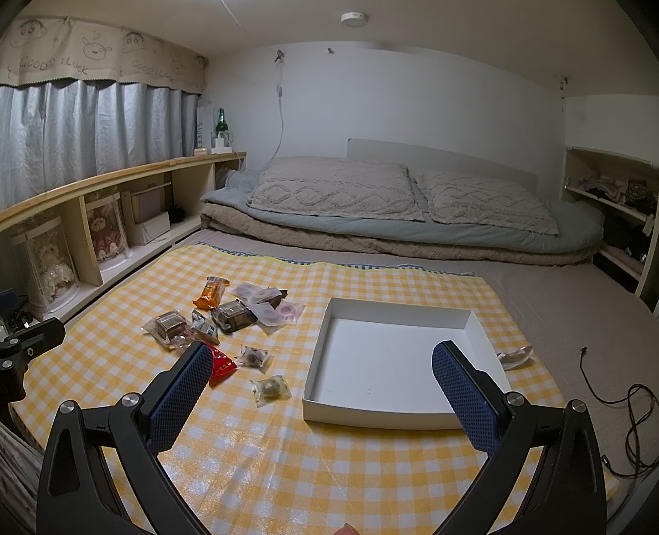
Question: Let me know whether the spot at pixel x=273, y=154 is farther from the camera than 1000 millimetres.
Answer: Yes.

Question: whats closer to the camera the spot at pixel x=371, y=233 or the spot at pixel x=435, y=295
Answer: spot at pixel x=435, y=295

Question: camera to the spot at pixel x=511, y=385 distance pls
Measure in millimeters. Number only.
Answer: 370

